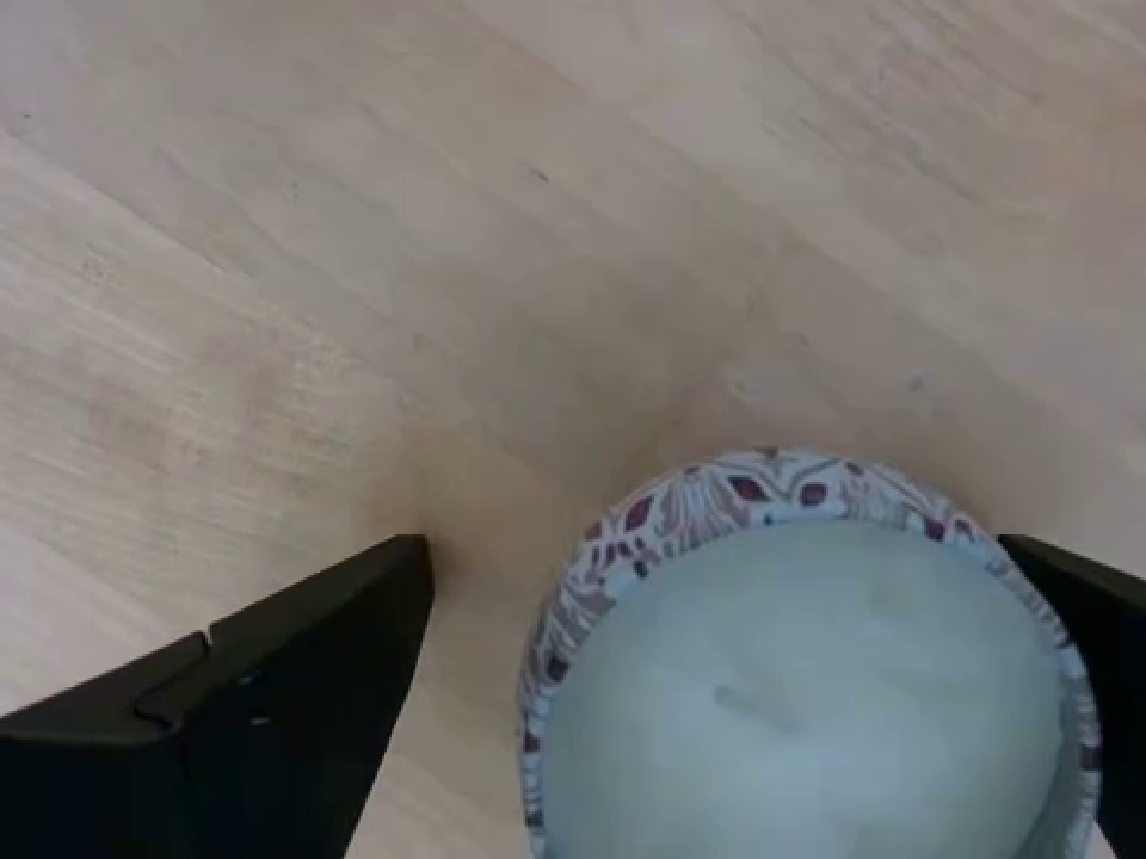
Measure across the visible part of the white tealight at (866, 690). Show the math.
Physical size ≈ 5.4 cm
Endpoints: (559, 690), (1058, 690)
Apparent size = 1058 - 559 = 499 px
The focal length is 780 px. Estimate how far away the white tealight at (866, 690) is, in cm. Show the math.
Depth = focal length × physical size / apparent size = 780 × 5.4 / 499 = 8.4 cm
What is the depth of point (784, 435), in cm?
10.7
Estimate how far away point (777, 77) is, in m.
0.10
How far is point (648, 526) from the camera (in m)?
0.08
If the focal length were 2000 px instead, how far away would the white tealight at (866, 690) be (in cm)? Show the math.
Depth = focal length × physical size / apparent size = 2000 × 5.4 / 499 = 21.6 cm
